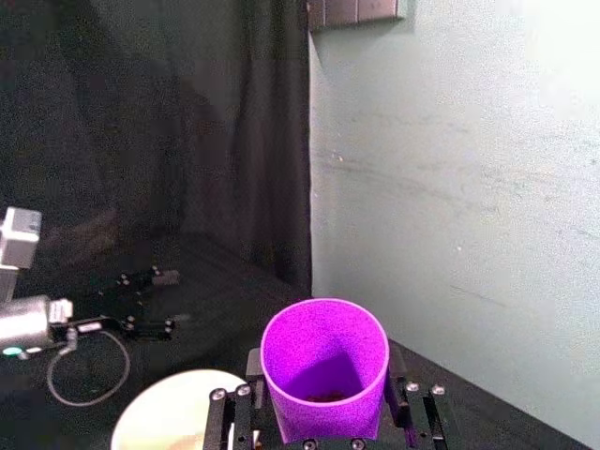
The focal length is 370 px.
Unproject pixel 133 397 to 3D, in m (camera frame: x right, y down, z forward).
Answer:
(-0.210, 0.218, 0.464)

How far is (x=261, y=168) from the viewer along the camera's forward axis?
94.7 centimetres

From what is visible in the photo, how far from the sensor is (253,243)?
3.396 ft

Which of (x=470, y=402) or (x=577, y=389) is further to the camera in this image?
(x=577, y=389)

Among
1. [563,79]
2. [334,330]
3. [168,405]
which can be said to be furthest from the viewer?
[563,79]

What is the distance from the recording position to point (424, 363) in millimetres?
505

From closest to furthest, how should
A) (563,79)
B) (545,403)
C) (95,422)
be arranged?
1. (95,422)
2. (563,79)
3. (545,403)

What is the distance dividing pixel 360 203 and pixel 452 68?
1.179ft

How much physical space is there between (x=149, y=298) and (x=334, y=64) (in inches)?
25.41

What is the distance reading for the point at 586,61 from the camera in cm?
53.3

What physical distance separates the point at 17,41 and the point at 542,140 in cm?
89.1

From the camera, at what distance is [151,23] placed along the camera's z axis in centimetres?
71.8

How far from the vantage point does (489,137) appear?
655 millimetres

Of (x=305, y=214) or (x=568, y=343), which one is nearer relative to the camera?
(x=568, y=343)

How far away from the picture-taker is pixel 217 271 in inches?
29.90

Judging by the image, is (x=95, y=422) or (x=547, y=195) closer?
(x=95, y=422)

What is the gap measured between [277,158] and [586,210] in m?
0.632

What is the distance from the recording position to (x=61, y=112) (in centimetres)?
68.8

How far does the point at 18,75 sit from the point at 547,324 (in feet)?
3.419

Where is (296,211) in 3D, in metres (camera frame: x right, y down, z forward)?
(-0.007, -0.036, 0.955)

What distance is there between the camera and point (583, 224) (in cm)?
59.1

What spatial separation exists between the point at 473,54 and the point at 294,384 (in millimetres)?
670

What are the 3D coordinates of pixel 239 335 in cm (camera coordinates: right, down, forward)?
(-9.3, 17.1, 57.3)
